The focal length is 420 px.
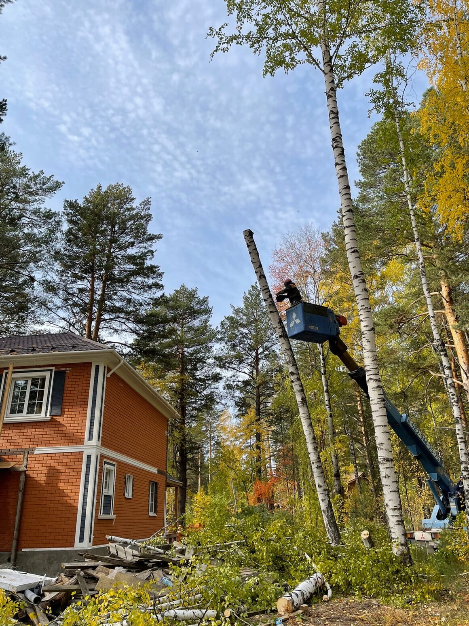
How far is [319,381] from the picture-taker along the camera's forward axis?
15773 mm

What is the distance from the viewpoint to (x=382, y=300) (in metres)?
18.7

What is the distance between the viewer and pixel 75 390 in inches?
465

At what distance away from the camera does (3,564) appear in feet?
33.5

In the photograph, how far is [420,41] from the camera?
33.0ft

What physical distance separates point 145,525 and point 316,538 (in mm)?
10517

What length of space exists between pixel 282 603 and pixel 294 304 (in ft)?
13.6

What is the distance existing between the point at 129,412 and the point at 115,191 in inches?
477

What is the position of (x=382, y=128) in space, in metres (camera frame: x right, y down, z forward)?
(3.81, -4.76, 10.88)

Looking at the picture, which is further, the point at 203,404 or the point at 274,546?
the point at 203,404

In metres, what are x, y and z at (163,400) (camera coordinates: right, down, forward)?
(-2.82, 3.50, 16.86)

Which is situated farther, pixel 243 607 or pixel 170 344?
pixel 170 344

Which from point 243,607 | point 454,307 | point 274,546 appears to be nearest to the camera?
point 243,607

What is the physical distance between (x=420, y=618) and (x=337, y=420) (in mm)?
16229

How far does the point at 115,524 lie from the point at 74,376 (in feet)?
14.6

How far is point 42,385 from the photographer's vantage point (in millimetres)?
12109

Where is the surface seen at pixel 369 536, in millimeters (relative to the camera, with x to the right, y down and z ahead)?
(2052, 3406, 6418)

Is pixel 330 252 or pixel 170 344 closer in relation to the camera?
pixel 330 252

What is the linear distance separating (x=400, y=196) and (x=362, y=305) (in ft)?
29.0

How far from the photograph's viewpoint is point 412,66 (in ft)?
35.0

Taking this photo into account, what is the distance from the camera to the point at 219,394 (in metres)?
25.3

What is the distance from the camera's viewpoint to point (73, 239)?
1961 cm

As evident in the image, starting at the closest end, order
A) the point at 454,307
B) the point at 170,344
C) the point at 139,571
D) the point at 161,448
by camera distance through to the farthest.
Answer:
the point at 139,571 → the point at 454,307 → the point at 161,448 → the point at 170,344
